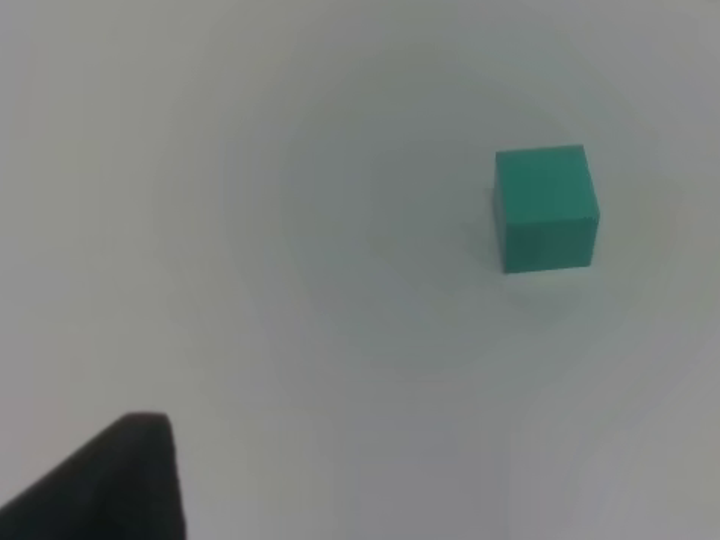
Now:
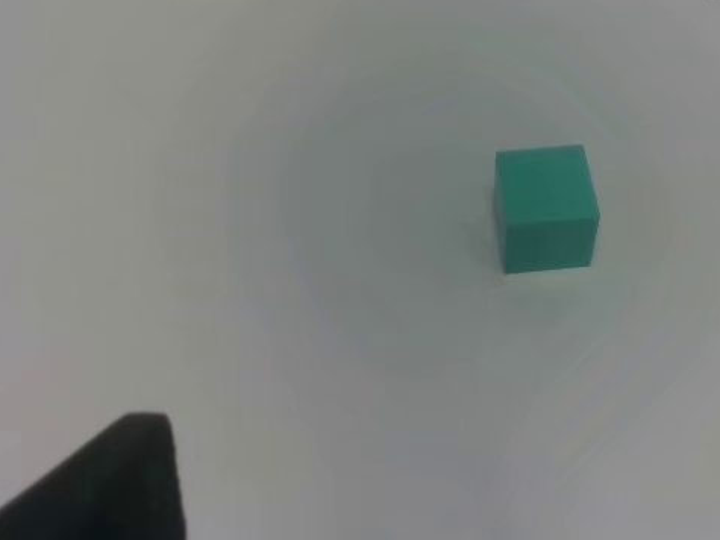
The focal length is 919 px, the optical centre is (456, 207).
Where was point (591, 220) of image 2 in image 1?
[591, 220]
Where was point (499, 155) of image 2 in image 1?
[499, 155]
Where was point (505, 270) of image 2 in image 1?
[505, 270]
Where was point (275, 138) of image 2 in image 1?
[274, 138]
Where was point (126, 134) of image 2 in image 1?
[125, 133]
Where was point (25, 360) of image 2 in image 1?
[22, 360]
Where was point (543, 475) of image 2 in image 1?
[543, 476]
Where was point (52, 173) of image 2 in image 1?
[50, 173]
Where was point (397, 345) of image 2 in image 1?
[397, 345]
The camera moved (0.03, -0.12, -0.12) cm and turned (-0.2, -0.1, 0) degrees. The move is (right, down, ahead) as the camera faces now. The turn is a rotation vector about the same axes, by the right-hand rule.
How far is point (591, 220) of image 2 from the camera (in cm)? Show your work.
Match in image 1: (591, 220)
Lens distortion: small
Corrected for the turn = (591, 220) rotated by (0.2, 0.1, 0) degrees = (593, 217)
Shift in y = 217 − 220 = -3 px, too small to triangulate
Depth by eye ≈ 39.2 cm
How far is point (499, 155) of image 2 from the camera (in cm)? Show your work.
Match in image 1: (499, 155)
Lens distortion: small
Corrected for the turn = (499, 155) rotated by (0.2, 0.1, 0) degrees = (501, 152)
Shift in y = 152 − 155 = -3 px, too small to triangulate
Depth by eye ≈ 41.3 cm
